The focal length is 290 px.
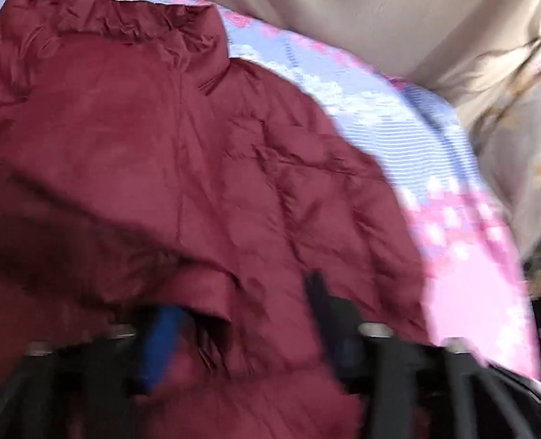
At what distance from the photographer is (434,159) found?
393 mm

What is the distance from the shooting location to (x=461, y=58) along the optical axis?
15.74 inches

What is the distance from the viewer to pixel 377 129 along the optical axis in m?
0.335

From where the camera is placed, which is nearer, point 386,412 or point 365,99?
point 386,412

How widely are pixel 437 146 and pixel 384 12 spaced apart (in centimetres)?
23.4

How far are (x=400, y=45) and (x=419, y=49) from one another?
0.049 metres

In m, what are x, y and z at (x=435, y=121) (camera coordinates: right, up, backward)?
(0.305, 0.171, -0.442)

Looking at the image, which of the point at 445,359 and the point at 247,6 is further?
the point at 247,6

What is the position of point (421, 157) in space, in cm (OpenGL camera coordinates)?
(21.7, 8.4, -36.7)

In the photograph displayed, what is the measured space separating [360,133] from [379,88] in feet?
0.432

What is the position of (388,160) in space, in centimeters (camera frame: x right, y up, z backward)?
(14.2, 6.8, -32.1)

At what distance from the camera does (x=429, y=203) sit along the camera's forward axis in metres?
0.343

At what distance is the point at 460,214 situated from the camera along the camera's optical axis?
398 mm

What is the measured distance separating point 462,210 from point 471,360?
44.0 cm

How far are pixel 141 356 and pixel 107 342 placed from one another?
10 millimetres

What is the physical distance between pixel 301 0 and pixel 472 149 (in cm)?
49.7

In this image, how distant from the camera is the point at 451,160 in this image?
0.436 m

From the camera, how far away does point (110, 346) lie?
0.203ft

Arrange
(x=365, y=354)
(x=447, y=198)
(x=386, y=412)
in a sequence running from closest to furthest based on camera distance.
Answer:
(x=386, y=412) → (x=365, y=354) → (x=447, y=198)

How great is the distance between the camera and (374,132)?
0.330m

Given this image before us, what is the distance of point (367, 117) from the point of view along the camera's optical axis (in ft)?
1.092

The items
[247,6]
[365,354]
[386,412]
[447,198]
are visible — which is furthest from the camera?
[447,198]
